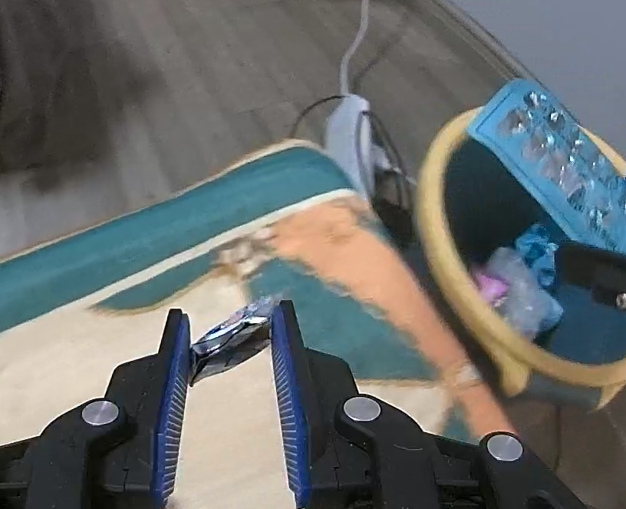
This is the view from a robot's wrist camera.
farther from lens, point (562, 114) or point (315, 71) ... point (315, 71)
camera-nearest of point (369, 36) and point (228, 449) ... point (228, 449)
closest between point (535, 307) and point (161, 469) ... point (161, 469)
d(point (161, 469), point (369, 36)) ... 942 millimeters
